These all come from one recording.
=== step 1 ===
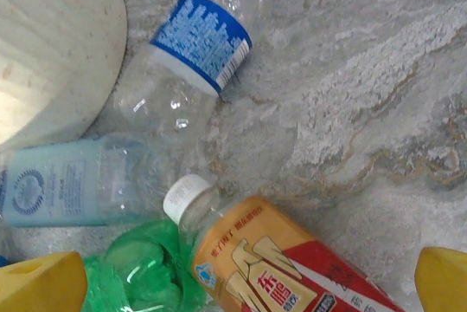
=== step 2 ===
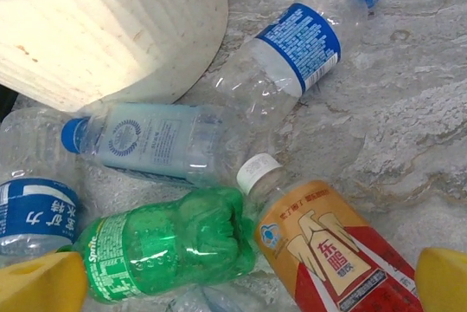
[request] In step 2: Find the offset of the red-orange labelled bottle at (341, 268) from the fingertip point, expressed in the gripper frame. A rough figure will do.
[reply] 5 cm to the right; 6 cm down; 5 cm forward
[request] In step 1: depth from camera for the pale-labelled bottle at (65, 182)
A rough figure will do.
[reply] 20 cm
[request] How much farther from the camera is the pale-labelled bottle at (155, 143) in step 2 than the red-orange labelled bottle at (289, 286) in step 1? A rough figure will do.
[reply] 9 cm
